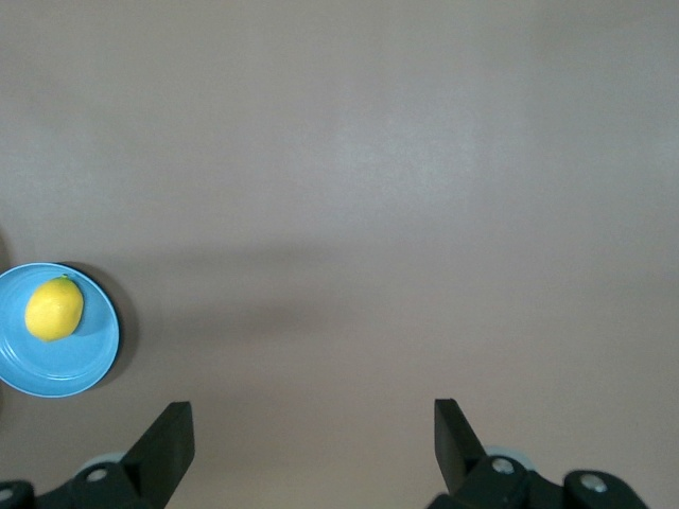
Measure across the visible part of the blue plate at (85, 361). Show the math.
Actual span: about 19.5 cm
Edges: (60, 264), (60, 397)
Span in pixels = 397 - 264 = 133 px
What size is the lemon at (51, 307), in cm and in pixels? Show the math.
Actual span: about 7.2 cm
Edges: (35, 291), (75, 330)
Span in pixels = sqrt((75 - 35)^2 + (330 - 291)^2) = 56 px
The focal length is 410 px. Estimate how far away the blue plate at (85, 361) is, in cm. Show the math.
Depth = focal length * actual span / span in pixels = 410 * 19.5 / 133 = 60.1 cm
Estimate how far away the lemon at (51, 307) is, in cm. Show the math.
Depth = focal length * actual span / span in pixels = 410 * 7.2 / 56 = 52.7 cm
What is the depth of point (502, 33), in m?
0.565
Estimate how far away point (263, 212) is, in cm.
58.8
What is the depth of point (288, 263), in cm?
59.9
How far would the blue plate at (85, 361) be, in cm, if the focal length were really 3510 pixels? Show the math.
Depth = focal length * actual span / span in pixels = 3510 * 19.5 / 133 = 514.6 cm
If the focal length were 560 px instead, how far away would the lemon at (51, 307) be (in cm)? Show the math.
Depth = focal length * actual span / span in pixels = 560 * 7.2 / 56 = 72.0 cm
